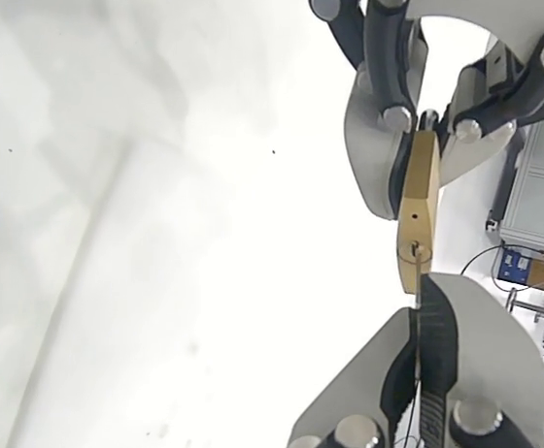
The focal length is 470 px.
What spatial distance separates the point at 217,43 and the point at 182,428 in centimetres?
21.2

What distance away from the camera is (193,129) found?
0.855 ft

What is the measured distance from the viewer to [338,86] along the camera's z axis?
0.339 m

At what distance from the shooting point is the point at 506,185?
115.93 inches

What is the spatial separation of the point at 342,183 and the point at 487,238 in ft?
9.833

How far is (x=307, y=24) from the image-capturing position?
0.308m

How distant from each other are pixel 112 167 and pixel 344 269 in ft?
0.685

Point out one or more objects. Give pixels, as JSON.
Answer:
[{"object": "thin key", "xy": [419, 301]}, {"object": "padlock", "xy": [415, 206]}]

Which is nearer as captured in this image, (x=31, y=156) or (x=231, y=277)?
(x=31, y=156)

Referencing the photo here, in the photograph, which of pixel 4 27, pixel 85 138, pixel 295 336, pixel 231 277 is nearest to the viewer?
pixel 4 27

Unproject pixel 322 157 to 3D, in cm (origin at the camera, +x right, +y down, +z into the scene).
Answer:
(3.8, -4.8, 33.9)

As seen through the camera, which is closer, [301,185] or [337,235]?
[301,185]

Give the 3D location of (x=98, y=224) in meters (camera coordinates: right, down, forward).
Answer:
(-0.073, 0.001, 0.232)

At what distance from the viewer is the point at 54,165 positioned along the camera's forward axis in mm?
216

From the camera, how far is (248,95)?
0.283 m

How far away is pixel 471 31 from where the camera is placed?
0.484 m

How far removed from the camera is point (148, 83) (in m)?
0.240

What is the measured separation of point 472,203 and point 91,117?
2675mm
